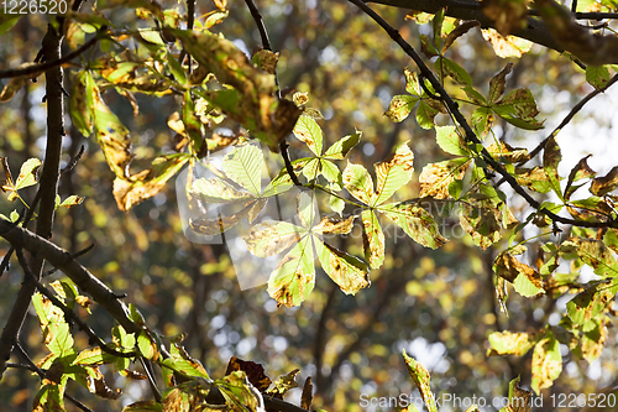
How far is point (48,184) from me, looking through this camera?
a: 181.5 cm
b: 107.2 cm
b

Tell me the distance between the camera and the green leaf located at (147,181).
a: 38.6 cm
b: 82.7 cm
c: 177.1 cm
b

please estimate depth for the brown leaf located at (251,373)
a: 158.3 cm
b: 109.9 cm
b

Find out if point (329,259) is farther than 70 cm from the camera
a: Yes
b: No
a

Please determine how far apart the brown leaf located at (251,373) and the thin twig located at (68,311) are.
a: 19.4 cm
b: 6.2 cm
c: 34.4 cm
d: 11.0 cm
c

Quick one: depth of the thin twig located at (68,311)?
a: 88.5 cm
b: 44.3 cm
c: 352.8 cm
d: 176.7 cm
a

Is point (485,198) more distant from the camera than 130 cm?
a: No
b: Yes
a

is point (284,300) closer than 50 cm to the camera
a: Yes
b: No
b

